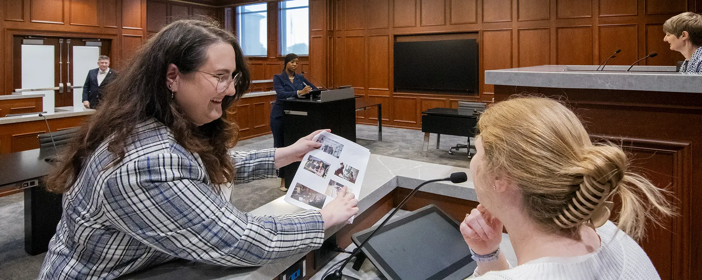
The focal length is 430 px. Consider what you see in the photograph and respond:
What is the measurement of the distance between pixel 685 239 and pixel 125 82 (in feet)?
6.30

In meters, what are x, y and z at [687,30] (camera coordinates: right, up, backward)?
(2.15, 0.70, -2.74)

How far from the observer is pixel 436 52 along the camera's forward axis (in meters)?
8.21

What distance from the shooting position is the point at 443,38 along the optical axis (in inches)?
325

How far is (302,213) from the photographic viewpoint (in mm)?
1073

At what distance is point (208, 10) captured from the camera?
1037cm

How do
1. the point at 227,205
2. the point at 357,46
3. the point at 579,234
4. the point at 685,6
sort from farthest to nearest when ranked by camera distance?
1. the point at 357,46
2. the point at 685,6
3. the point at 227,205
4. the point at 579,234

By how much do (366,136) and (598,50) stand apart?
4.10m

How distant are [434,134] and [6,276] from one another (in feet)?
21.8

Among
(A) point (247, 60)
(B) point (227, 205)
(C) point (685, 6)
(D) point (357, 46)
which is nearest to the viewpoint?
(B) point (227, 205)

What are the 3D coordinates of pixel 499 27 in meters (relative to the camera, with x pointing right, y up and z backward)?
(2.67, 2.02, -7.69)

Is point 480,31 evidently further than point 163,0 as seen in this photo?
No

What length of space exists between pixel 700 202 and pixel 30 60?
922 centimetres

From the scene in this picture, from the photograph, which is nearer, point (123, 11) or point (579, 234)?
point (579, 234)

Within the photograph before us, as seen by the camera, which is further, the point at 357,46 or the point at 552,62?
the point at 357,46

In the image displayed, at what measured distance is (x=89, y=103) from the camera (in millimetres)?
6301

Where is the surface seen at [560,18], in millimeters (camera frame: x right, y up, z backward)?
(3513, 2037, -7203)

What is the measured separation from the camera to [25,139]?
4.46 m

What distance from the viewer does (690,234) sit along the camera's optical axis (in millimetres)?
1579

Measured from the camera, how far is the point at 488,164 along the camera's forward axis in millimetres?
754

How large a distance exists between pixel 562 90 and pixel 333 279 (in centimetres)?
121

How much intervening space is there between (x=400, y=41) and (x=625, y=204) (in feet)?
27.3

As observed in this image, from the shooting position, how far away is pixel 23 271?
286 cm
